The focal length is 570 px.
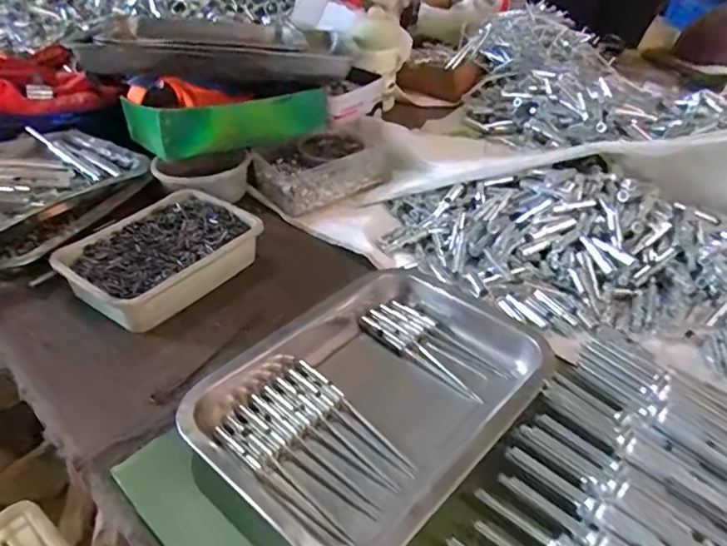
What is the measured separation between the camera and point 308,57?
652mm

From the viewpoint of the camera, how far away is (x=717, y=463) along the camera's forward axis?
0.375 meters

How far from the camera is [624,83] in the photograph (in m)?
0.864

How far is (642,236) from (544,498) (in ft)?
1.058

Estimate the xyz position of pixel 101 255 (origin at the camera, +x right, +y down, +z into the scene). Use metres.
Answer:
(-0.252, -0.017, 0.554)

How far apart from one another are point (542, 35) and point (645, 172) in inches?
15.59

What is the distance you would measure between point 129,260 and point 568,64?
0.755 metres

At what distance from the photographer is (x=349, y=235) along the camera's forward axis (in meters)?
0.617

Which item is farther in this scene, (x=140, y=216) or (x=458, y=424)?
(x=140, y=216)

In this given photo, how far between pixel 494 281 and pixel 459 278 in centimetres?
3.4

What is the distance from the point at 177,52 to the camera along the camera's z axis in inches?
27.48

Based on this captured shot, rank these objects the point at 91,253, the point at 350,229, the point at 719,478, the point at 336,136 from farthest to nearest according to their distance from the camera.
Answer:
the point at 336,136
the point at 350,229
the point at 91,253
the point at 719,478

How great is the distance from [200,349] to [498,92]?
63.4 centimetres

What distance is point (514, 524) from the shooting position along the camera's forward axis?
1.199ft

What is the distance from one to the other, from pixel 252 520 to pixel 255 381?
117 millimetres

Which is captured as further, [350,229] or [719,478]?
[350,229]

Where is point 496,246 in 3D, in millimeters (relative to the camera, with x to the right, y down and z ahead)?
(134, -26, 578)

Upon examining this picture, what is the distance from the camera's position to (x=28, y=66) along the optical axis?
74.9 centimetres

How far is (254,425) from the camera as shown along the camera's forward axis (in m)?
0.423

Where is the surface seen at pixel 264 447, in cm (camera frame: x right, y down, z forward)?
(-7.1, 12.5, 41.1)

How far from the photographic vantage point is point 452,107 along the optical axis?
92.6 cm

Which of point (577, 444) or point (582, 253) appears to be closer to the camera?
point (577, 444)

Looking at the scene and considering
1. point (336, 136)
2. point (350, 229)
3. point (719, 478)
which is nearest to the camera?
point (719, 478)
